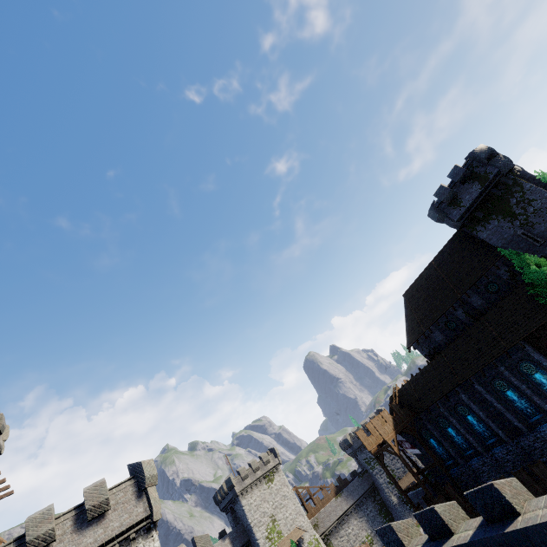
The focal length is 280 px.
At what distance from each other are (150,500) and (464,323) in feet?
110

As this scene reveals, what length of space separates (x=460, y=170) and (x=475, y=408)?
78.9 feet

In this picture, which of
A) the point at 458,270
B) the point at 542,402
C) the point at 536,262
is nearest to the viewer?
the point at 536,262

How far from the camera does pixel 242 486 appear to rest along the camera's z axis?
49.7 m

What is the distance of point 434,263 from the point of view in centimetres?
3478

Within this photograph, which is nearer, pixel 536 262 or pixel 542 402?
pixel 536 262

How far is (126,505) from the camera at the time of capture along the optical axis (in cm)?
1944

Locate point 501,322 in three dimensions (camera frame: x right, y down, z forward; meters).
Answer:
(21.49, 4.68, 26.23)

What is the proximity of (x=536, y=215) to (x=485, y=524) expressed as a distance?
26.5 meters

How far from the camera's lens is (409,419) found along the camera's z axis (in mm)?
31543

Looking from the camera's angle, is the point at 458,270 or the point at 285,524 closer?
the point at 458,270

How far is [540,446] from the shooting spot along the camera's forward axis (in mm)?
24160

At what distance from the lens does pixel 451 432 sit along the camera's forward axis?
30449 mm

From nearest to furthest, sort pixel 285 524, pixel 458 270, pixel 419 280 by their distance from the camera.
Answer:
1. pixel 458 270
2. pixel 419 280
3. pixel 285 524

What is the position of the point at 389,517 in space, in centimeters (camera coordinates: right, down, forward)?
(2240, 4718, 5345)

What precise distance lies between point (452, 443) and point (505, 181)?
27.6 meters

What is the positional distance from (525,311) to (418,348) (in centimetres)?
1277

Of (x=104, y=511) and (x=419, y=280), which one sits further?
(x=419, y=280)

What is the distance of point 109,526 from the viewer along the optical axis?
18.4 meters

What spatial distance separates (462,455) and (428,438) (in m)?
3.44

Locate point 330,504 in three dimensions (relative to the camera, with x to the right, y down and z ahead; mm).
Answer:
(11035, 44503, 53402)

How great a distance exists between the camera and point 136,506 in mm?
19584

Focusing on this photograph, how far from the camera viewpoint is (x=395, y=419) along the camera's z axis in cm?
3097
